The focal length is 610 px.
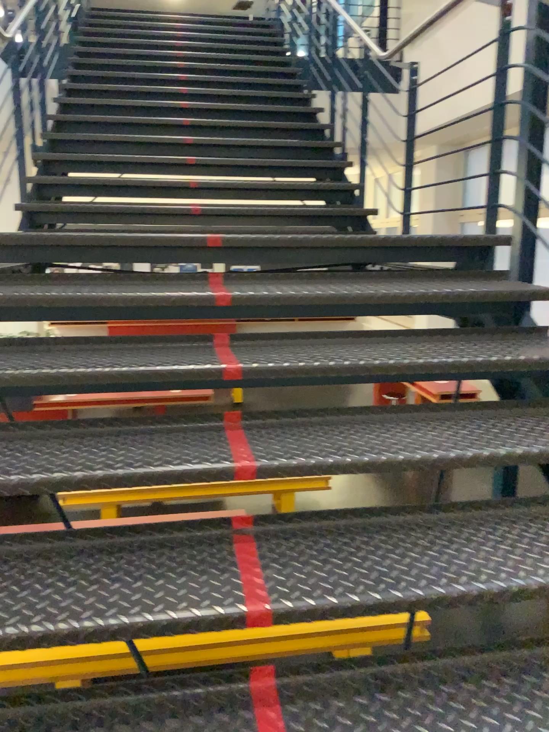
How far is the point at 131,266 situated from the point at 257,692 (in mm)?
1474

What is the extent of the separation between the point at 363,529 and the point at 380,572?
170 millimetres

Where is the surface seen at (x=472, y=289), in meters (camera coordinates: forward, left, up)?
(2.21, -0.72, 0.25)

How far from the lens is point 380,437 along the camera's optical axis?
5.14 feet

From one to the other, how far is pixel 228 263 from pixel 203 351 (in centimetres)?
57

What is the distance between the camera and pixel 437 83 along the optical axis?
2.98m

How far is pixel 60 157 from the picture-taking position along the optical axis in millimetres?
4188

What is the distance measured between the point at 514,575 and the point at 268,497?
22.5 inches

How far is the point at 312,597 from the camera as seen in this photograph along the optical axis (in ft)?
3.85

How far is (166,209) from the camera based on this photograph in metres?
3.70

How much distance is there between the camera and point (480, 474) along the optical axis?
5.09 feet

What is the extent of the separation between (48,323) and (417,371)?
1.13 meters

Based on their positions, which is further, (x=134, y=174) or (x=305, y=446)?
(x=134, y=174)

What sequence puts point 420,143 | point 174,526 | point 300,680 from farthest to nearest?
point 420,143, point 174,526, point 300,680

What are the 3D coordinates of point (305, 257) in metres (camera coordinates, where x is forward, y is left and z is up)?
(2.33, -0.13, 0.39)

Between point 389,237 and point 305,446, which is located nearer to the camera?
point 305,446

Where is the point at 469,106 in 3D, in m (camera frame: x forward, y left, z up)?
(2.67, -0.86, 1.11)

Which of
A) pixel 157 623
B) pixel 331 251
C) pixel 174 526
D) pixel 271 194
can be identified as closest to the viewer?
pixel 157 623

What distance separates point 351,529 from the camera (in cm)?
144

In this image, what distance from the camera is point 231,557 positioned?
51.5 inches

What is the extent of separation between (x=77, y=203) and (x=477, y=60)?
232cm

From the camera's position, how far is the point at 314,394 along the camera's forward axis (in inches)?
71.5

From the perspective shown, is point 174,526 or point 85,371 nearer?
point 174,526
